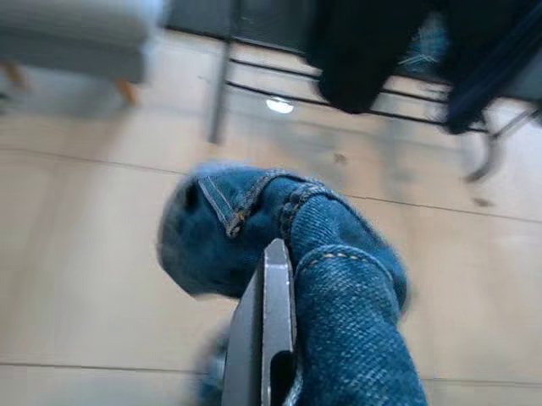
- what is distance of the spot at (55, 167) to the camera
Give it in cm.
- 91.4 cm
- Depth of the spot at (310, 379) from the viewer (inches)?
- 2.6 in
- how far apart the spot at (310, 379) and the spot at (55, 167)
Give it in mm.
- 1038 mm
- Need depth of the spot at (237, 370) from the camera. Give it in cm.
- 7.3 cm
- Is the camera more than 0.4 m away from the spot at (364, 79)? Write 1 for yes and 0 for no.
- 1
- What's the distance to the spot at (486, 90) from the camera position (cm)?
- 92.4 cm
